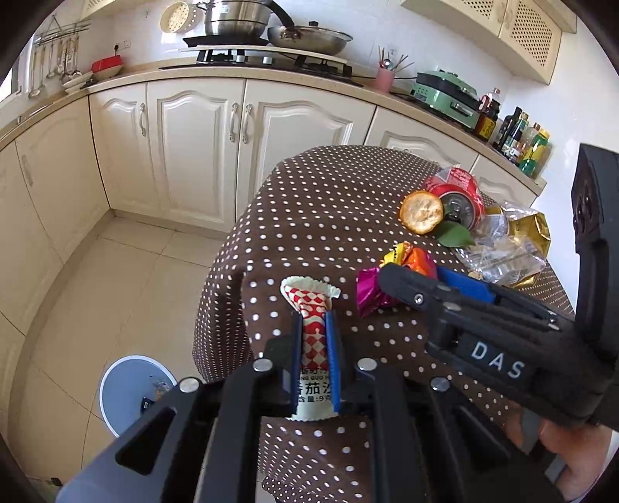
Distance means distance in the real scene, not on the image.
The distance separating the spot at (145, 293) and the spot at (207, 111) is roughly 75.0 centimeters.
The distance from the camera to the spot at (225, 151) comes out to 74.5 centimeters.
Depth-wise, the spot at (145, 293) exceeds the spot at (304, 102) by 20.6 centimeters.
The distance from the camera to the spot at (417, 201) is 22.2 centimeters.
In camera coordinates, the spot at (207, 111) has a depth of 63.0 centimeters.
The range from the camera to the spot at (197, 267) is 96.7 centimeters.
